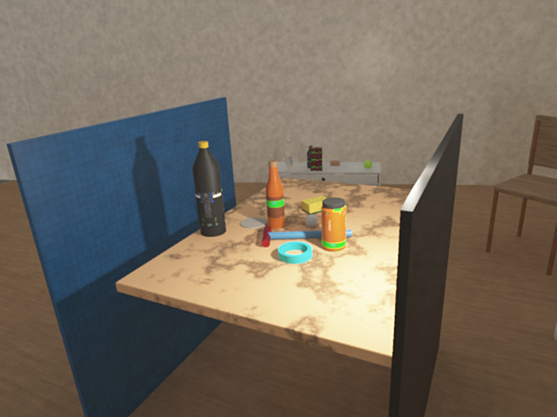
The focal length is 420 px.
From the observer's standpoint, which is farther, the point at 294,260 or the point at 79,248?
the point at 79,248

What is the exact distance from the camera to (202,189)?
133.6cm

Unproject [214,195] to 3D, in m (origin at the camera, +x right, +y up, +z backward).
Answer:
(-0.207, 0.041, -1.348)

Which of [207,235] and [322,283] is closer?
[322,283]

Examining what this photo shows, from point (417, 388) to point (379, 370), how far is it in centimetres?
68.4

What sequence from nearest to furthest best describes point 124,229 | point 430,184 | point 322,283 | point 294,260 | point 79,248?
point 430,184, point 322,283, point 294,260, point 79,248, point 124,229

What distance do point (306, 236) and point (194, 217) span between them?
0.730m

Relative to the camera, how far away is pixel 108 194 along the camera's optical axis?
1441 millimetres

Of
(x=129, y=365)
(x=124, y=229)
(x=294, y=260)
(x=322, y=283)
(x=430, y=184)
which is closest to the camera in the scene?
(x=430, y=184)

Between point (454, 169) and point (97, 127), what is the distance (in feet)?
3.988

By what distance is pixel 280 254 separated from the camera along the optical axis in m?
1.208

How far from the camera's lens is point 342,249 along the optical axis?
49.53 inches

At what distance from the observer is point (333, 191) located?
5.793 ft

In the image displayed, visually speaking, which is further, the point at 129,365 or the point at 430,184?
the point at 129,365

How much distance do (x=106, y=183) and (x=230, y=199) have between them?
79.6 centimetres

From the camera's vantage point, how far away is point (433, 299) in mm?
1309

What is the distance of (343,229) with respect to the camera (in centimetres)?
122.8

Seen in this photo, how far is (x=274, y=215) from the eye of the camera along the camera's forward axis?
1.411 metres

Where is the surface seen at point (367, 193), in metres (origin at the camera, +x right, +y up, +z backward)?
(0.368, 0.062, -1.719)

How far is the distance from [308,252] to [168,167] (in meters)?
0.781

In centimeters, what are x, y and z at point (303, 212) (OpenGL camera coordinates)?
(9.2, -1.4, -156.1)

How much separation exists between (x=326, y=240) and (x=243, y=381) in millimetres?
912

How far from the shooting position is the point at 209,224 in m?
1.378
